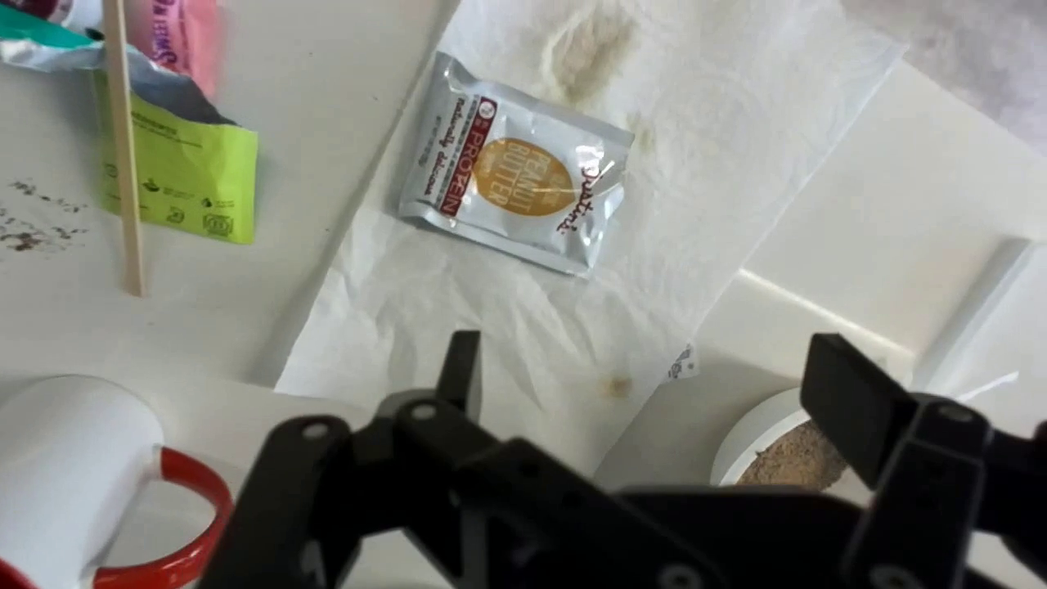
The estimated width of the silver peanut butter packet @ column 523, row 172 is 3 inches.
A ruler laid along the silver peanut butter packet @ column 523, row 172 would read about 4 inches.
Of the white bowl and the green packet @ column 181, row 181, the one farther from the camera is the white bowl.
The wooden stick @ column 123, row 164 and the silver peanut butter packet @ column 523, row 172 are 6 inches apart.
